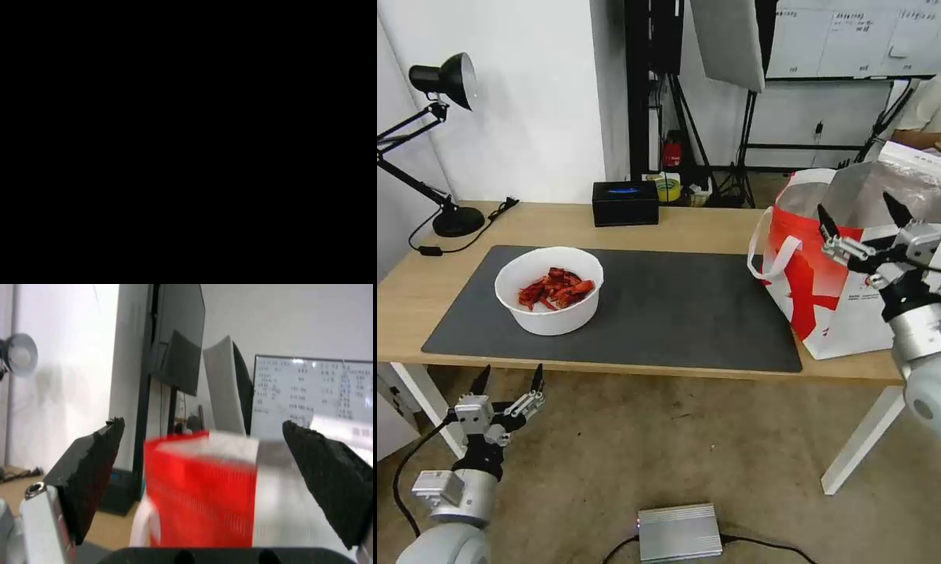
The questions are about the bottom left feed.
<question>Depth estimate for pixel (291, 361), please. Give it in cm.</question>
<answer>I'd estimate 241.7 cm.</answer>
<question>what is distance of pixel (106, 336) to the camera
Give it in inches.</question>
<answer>Maybe 32.1 in.</answer>
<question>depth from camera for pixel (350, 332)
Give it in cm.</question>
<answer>237.1 cm, roughly.</answer>
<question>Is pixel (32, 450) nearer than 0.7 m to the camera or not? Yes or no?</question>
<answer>No.</answer>
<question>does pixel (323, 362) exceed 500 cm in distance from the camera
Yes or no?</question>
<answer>No.</answer>
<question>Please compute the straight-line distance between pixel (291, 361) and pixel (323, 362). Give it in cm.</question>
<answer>approx 36.8 cm</answer>
